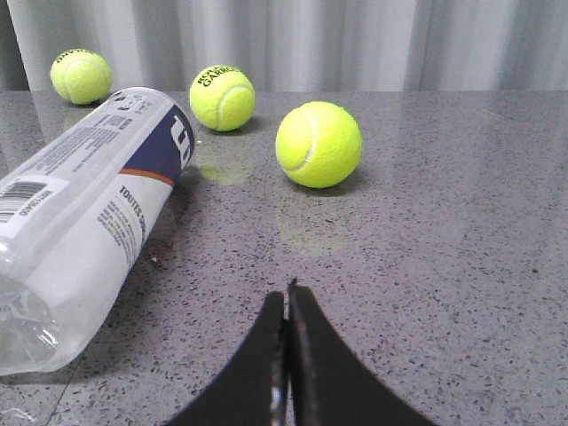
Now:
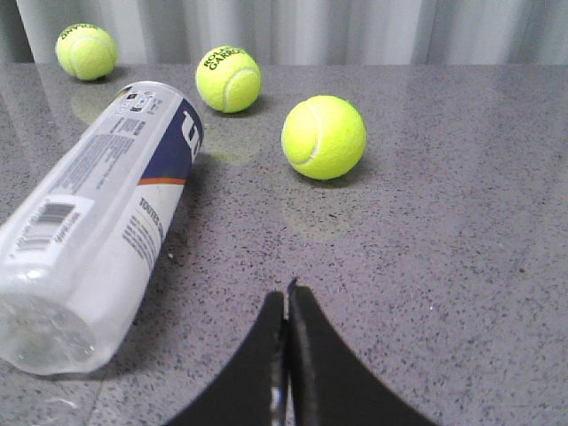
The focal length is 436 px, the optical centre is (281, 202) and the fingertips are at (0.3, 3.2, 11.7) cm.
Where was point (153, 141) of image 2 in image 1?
[139, 136]
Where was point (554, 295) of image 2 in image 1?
out of view
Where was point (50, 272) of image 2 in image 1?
[10, 245]
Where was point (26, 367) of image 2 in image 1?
out of view
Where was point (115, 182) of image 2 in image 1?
[94, 167]
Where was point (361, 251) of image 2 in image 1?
[360, 254]
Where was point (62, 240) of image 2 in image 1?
[28, 215]
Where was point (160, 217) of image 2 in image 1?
[142, 209]
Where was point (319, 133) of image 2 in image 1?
[314, 136]
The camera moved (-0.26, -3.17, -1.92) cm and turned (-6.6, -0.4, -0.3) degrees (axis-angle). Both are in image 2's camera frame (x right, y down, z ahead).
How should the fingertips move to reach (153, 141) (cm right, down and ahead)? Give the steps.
Same point in image 1: (139, 136)
Lens distortion: small
With the camera's turn undone = (139, 136) rotated by (6.6, 0.4, 0.3) degrees = (139, 83)
Disparity in y = 83 - 141 = -58 px
Pixels from centre = 83 - 202 = -119 px
Depth = (focal length * move down - pixels from centre * move ahead) / disparity = (436 * (-3.17) - (-119) * (-1.92)) / (-58) = (-1382.12 - 228.48) / (-58) = -1610.6 / (-58) = 27.8 cm
Right of the camera = (x - centre x) * depth / focal length = (153 - 281) * 27.8 / 436 = -8.2 cm
Down from the camera = (y - centre y) * depth / focal length = (141 - 202) * 27.8 / 436 = -3.9 cm
From the fingertips = (right, down, depth) - fingertips = (-8.2, -3.9, 27.8) - (0.3, 3.2, 11.7) = (-8.5, -7.1, 16.1) cm
Between the fingers? no
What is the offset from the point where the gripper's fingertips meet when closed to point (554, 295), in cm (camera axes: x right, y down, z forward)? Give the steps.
Same point in image 1: out of view, so can't triangulate
Estimated depth ≈ 25.7 cm
Right of the camera ≈ 15.9 cm
Down from the camera ≈ 5.4 cm
From the fingertips = (right, down, depth) - fingertips = (15.9, 5.4, 25.7) - (0.3, 3.2, 11.7) = (15.6, 2.2, 14.0) cm
Between the fingers? no
